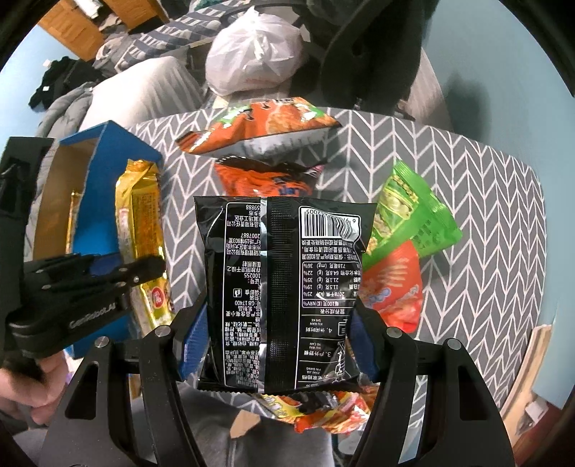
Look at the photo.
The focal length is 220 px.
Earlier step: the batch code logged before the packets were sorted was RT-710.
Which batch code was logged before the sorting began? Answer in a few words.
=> RT-710
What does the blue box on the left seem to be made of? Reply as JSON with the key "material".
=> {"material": "cardboard"}
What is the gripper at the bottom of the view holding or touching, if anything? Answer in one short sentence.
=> It is holding a black packet covered in white printed text.
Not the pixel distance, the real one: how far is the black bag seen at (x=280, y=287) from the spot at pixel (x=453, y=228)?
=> Approx. 150 mm.
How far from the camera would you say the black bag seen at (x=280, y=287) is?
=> Approx. 96 mm.
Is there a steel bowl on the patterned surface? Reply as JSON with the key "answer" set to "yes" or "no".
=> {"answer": "no"}
